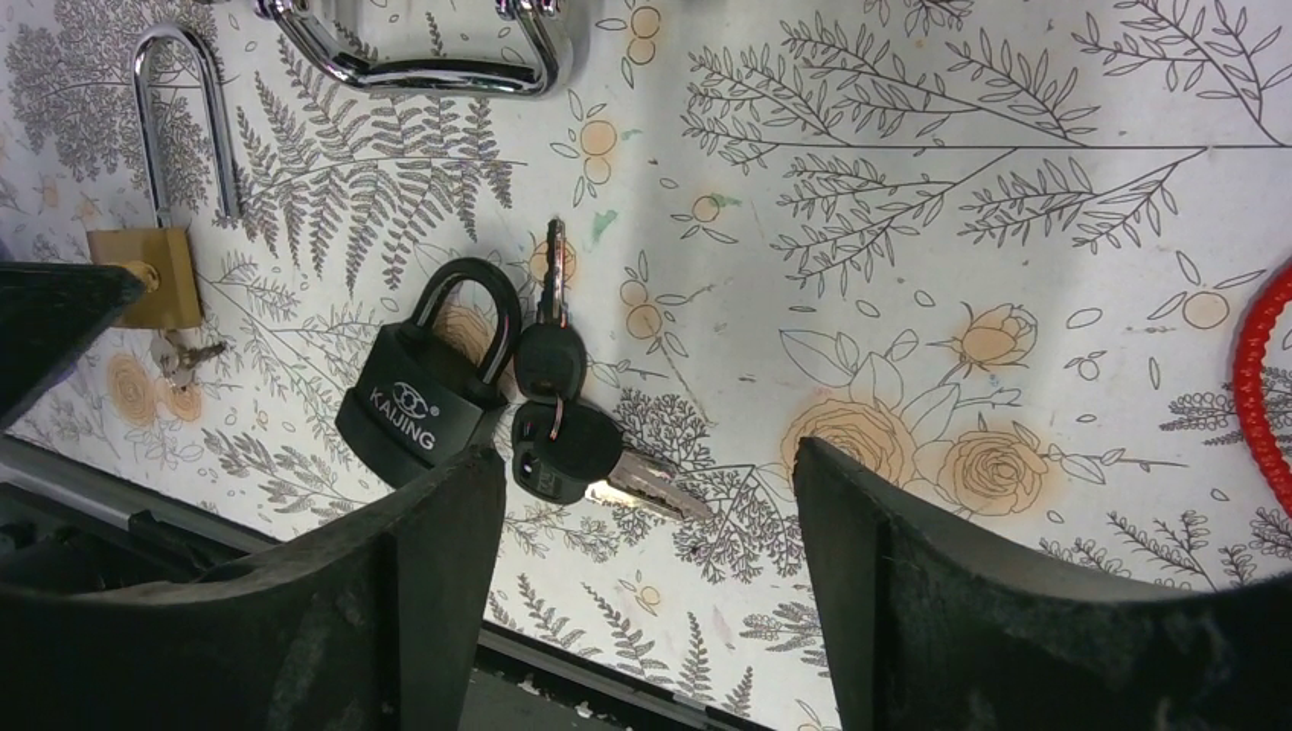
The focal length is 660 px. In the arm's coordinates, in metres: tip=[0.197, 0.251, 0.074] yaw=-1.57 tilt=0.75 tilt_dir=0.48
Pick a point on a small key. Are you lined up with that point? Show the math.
Small key: at (549, 486)
Spot straight below the gripper: (737, 385)
Offset right in the picture ≈ -0.066 m
Offset up in the picture ≈ -0.040 m
Picture right, in the arm's axes = (cos(yaw), sin(yaw)) = (cos(-1.57), sin(-1.57)) = (0.001, -1.000)
Picture up, in the arm's axes = (-sin(yaw), cos(yaw)) = (1.000, 0.001)
Move = offset right * picture right + offset up * picture up = -0.066 * (0.001, -1.000) + (-0.040) * (1.000, 0.001) = (-0.040, 0.066) m
Target = tip + move = (0.197, 0.251) + (-0.040, 0.066) = (0.157, 0.317) m
Distance to move = sqrt((-0.040)^2 + 0.066^2) = 0.077 m
Lined up (within 0.02 m)? 0.077 >= 0.02, so no
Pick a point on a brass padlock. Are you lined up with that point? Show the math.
Brass padlock: at (145, 250)
Spot straight below the gripper: (737, 385)
Offset right in the picture ≈ -0.267 m
Offset up in the picture ≈ 0.042 m
Picture right, in the arm's axes = (cos(yaw), sin(yaw)) = (cos(-1.57), sin(-1.57)) = (0.001, -1.000)
Picture up, in the arm's axes = (-sin(yaw), cos(yaw)) = (1.000, 0.001)
Move = offset right * picture right + offset up * picture up = -0.267 * (0.001, -1.000) + 0.042 * (1.000, 0.001) = (0.042, 0.267) m
Target = tip + move = (0.197, 0.251) + (0.042, 0.267) = (0.239, 0.518) m
Distance to move = sqrt(0.042^2 + 0.267^2) = 0.270 m
Lined up (within 0.02 m)? 0.270 >= 0.02, so no
